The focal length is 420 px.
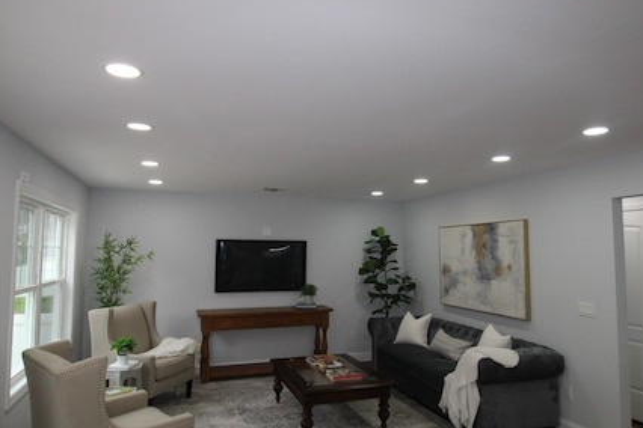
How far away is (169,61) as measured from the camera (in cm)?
177

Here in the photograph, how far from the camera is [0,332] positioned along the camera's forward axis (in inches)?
105

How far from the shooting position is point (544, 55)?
1683 millimetres

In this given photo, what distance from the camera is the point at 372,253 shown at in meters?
6.25

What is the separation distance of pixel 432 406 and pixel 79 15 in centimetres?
404

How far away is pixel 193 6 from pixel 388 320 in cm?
467

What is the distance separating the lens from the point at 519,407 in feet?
11.5

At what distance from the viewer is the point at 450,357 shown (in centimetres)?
434

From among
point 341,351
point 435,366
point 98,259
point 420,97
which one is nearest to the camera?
point 420,97

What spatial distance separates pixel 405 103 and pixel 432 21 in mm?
787

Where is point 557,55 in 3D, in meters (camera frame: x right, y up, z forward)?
(0.93, 0.62, 1.68)

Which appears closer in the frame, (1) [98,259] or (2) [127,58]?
(2) [127,58]

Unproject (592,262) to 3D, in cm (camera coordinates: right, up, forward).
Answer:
(227, -42, 351)

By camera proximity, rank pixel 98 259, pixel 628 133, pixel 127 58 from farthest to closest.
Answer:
1. pixel 98 259
2. pixel 628 133
3. pixel 127 58

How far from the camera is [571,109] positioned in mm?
2306

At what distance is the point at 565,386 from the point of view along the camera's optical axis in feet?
12.0

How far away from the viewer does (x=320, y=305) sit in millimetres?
5883

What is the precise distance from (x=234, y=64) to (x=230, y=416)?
338 cm

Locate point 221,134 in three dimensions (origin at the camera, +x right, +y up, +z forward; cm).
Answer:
(-66, 52, 284)

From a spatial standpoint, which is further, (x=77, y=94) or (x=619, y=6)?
(x=77, y=94)

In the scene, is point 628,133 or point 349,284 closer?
point 628,133

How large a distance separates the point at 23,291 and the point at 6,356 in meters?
0.61

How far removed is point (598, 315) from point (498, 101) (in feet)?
7.61
